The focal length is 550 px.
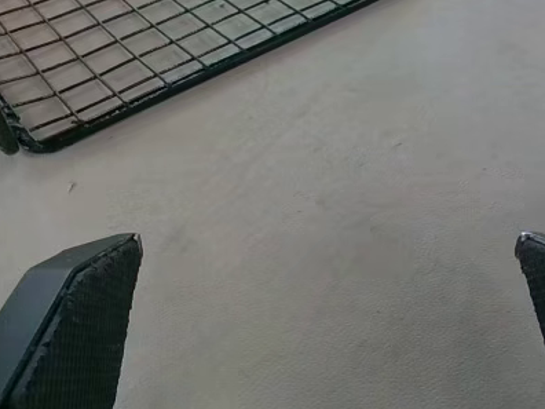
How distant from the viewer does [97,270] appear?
0.083 m

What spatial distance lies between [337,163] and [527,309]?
56 millimetres

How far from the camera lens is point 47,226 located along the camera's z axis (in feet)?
0.417

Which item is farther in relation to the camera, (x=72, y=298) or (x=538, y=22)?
(x=538, y=22)

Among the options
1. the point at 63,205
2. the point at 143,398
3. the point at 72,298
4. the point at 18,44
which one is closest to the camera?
the point at 72,298

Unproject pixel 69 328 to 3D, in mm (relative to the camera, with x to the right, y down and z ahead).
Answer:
(-26, 16, 70)

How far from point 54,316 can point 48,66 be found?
112mm

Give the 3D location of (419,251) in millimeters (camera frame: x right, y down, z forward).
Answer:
(33, 11, 122)

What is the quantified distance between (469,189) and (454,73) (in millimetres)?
44

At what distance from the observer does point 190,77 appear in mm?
157

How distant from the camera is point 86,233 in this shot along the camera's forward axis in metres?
0.126

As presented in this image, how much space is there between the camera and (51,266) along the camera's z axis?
8.1cm

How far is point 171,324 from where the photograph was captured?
4.39 inches

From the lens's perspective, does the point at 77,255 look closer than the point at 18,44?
Yes

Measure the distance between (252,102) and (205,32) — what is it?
0.033 meters

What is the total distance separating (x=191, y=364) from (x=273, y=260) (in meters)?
0.029

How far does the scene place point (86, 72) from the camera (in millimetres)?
158

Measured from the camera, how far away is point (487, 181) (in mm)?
135

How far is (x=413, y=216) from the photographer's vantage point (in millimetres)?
129

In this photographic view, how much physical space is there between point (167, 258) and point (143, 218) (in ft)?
0.042

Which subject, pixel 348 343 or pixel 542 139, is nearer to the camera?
pixel 348 343

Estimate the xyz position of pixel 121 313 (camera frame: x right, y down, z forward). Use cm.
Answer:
(-2.6, 1.9, 9.6)

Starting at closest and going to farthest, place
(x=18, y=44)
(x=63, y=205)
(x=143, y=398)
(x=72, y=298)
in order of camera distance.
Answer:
1. (x=72, y=298)
2. (x=143, y=398)
3. (x=63, y=205)
4. (x=18, y=44)
